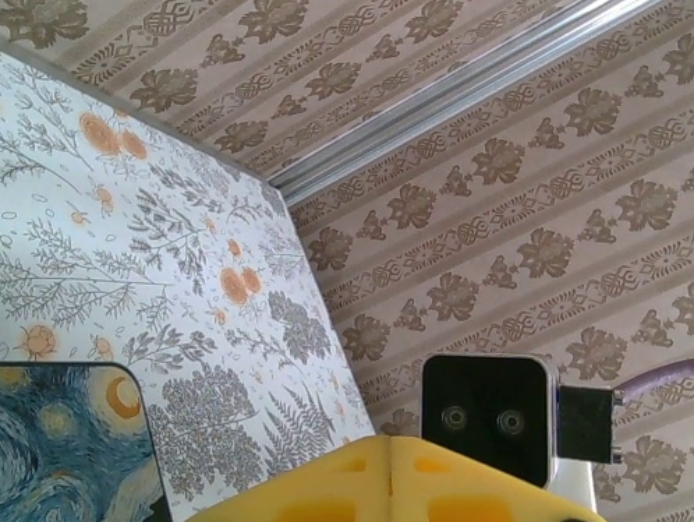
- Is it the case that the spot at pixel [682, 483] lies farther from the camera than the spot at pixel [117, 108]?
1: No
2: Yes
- 2
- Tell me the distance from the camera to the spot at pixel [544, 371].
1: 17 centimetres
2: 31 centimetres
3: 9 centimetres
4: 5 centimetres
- 1
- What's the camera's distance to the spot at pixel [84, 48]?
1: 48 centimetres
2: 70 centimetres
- 1
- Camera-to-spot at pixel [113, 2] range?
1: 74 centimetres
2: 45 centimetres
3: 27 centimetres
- 2
